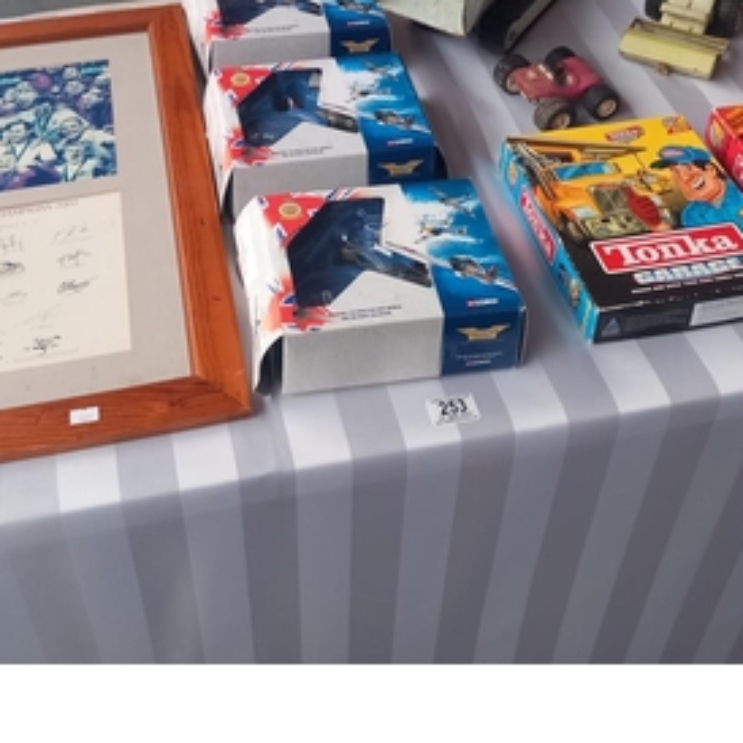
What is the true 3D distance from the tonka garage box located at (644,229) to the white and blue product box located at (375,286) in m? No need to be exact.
0.3
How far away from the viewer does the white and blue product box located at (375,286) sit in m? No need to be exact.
1.3
